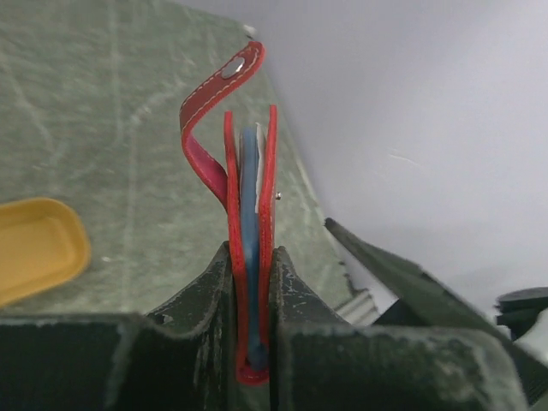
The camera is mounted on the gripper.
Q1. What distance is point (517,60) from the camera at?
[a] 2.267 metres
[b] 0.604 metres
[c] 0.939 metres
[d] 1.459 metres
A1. b

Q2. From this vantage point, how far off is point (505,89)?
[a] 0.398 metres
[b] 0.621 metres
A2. b

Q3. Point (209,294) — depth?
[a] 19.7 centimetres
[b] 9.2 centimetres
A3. b

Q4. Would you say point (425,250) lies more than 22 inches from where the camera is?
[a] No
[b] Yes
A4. b

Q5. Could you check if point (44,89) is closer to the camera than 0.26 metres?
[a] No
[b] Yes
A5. a

